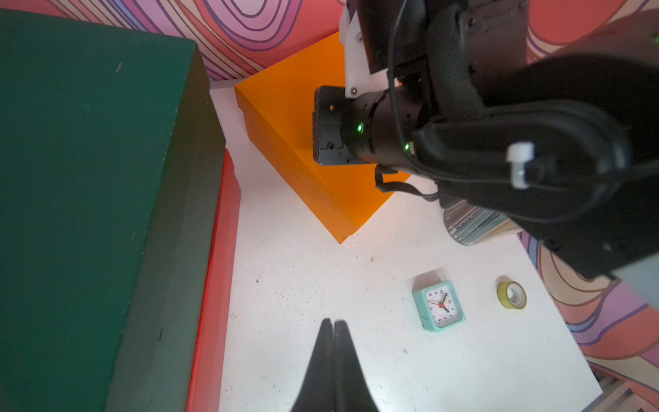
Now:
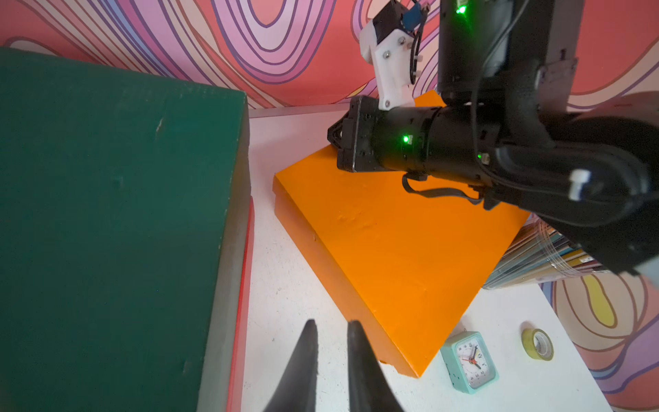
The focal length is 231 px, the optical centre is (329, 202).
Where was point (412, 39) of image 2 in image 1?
moved
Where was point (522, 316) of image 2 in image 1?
[500, 271]
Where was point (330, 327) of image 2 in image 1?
[309, 273]
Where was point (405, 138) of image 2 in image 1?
moved
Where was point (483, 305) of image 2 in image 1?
[460, 259]
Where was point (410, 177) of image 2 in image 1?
moved
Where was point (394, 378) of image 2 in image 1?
[368, 319]
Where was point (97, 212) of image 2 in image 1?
[69, 131]
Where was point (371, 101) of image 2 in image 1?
moved
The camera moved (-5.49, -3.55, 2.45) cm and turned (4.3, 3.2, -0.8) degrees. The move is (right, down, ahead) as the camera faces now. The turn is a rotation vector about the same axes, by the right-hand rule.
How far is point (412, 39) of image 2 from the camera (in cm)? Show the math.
In image 1: it moved, so can't triangulate
Depth ≈ 21.9 cm
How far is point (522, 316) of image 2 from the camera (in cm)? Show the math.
In image 1: (500, 271)
Lens distortion: small, but non-square pixels can throw off triangulation
Depth ≈ 41.2 cm
